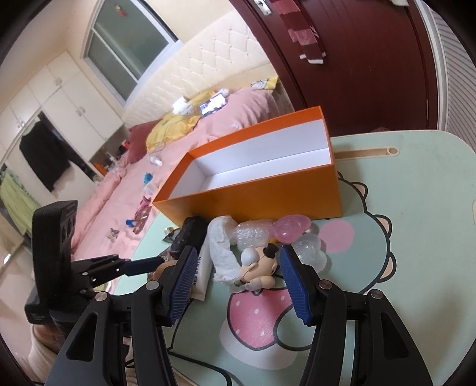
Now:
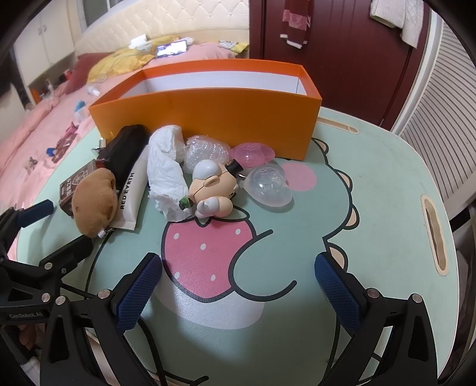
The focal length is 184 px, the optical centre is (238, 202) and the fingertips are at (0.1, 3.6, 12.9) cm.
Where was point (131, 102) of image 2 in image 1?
[184, 199]
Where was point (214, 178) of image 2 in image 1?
[253, 265]
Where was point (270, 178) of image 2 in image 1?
[303, 252]
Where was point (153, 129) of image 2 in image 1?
[209, 219]
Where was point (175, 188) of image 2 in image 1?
[233, 269]
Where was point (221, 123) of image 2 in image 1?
[260, 205]
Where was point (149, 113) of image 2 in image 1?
[202, 206]
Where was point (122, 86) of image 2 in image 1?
[174, 175]
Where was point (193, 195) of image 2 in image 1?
[242, 277]
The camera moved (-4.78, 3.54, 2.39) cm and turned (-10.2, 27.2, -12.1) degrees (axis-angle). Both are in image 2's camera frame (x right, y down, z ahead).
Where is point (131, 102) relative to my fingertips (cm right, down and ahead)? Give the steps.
Same point in image 1: (184, 199)
Lens distortion: too large to triangulate
Estimated depth ~ 13.8 cm
Right of the camera ~ -10.4 cm
Down from the camera ~ -9.8 cm
From the fingertips = (right, down, depth) - fingertips = (-10.4, -9.8, 13.8) - (0.1, 3.6, 12.9) = (-10.5, -13.4, 0.9) cm
Would closing now pinch that exact spot? no
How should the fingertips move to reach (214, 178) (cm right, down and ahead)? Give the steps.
Same point in image 1: (253, 265)
Lens distortion: small
With the camera's turn undone = (253, 265) rotated by (10.2, -27.2, 12.1) degrees = (152, 226)
Shift in x = 152 - 214 = -62 px
Pixels from centre = 152 - 238 = -86 px
Depth = (focal length * move right - pixels from centre * move ahead) / shift = (184 * (-4.78) - (-86) * 2.39) / (-62) = (-879.52 - (-205.54)) / (-62) = -673.98 / (-62) = 10.9 cm
Right of the camera = (x - centre x) * depth / focal length = (214 - 238) * 10.9 / 184 = -1.4 cm
Down from the camera = (y - centre y) * depth / focal length = (178 - 202) * 10.9 / 184 = -1.4 cm
From the fingertips = (right, down, depth) - fingertips = (-1.4, -1.4, 10.9) - (0.1, 3.6, 12.9) = (-1.5, -5.0, -2.0) cm
Would closing now pinch that exact spot? no
